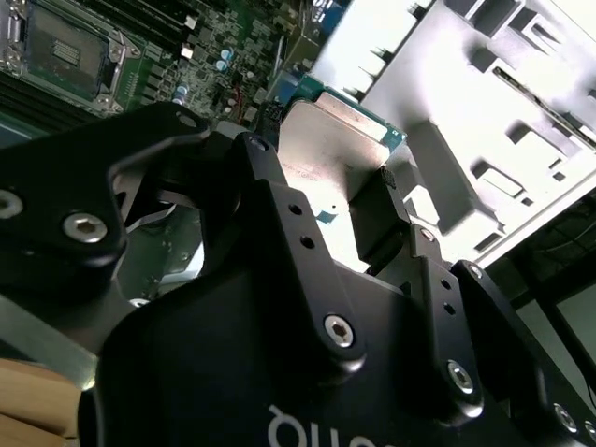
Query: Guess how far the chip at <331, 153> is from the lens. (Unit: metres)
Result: Around 0.146 metres
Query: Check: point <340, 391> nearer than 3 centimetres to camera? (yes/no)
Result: No
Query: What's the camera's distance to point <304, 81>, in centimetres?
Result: Around 13.3 centimetres
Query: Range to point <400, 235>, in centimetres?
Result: Around 13.2 centimetres
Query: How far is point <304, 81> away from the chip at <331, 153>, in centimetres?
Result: Around 2.9 centimetres
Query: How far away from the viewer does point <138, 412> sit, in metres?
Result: Around 0.051 metres
